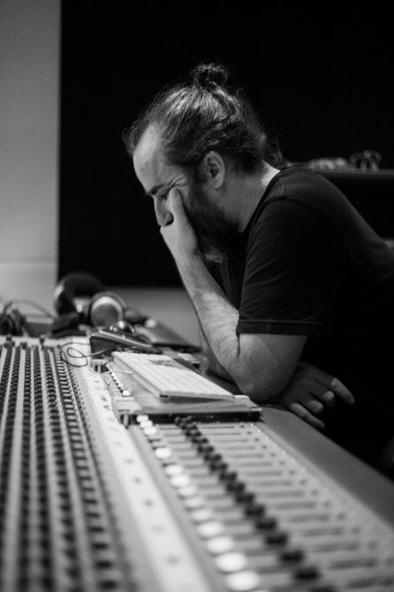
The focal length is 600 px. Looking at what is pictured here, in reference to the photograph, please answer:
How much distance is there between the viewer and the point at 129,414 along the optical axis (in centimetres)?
90

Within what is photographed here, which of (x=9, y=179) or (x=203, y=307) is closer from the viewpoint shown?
(x=203, y=307)

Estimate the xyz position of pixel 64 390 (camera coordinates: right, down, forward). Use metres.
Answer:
(-0.24, 0.17, 1.07)

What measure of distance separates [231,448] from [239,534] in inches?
10.1

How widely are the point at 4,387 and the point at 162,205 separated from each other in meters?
0.71

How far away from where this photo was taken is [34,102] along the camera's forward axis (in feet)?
11.7

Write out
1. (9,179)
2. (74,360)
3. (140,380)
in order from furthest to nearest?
(9,179) → (74,360) → (140,380)

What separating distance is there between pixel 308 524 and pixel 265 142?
1.28 metres

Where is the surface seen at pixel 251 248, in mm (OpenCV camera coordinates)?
(123, -107, 1354)

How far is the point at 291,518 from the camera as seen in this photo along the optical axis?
58 cm

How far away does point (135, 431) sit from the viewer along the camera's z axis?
0.85 m

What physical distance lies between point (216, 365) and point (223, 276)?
37 cm

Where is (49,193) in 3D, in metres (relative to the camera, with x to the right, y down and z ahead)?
(-0.90, -0.63, 3.65)

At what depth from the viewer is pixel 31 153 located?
3617mm

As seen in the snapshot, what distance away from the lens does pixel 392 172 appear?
3146 millimetres

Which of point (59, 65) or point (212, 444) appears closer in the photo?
point (212, 444)

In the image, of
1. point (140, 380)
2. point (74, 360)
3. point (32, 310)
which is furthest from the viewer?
point (32, 310)

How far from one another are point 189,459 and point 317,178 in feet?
2.86

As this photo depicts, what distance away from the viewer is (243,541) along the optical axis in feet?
1.73

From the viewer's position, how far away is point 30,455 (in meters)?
0.70

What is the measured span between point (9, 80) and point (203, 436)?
3284 mm

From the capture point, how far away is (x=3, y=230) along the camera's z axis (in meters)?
3.65

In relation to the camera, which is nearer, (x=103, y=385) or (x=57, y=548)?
(x=57, y=548)
